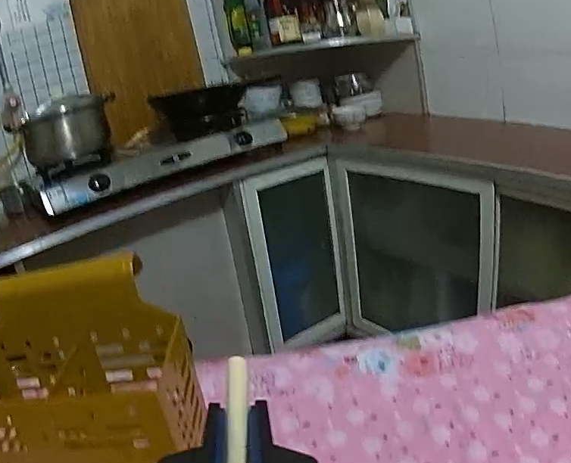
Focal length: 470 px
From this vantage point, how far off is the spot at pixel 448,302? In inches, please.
About 47.8in.
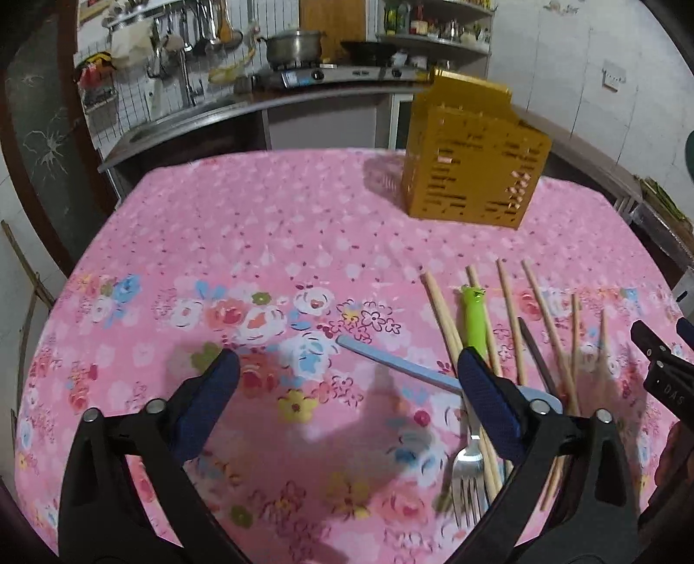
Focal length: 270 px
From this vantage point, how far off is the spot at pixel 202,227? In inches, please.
About 10.8in.
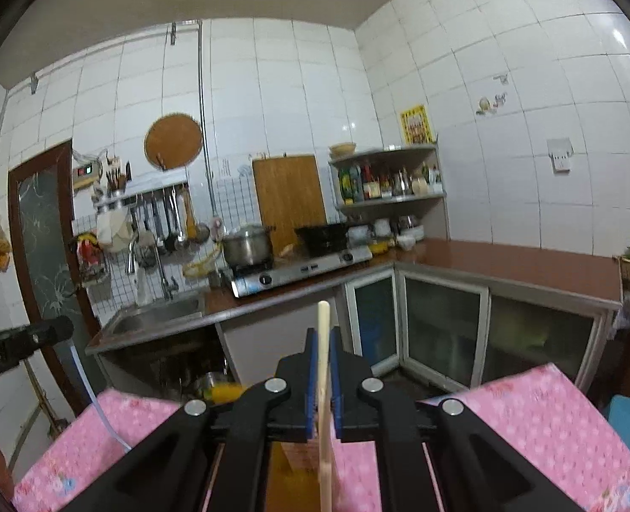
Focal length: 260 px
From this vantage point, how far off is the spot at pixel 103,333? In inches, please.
About 34.1in.
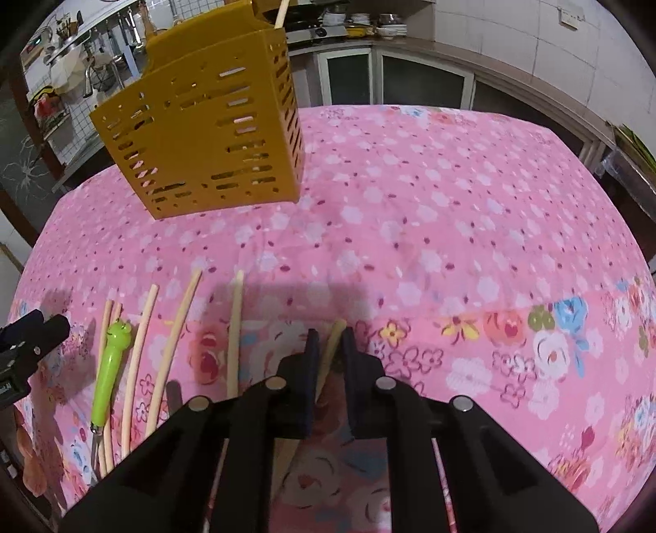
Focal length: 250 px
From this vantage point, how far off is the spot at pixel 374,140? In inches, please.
About 9.1in.
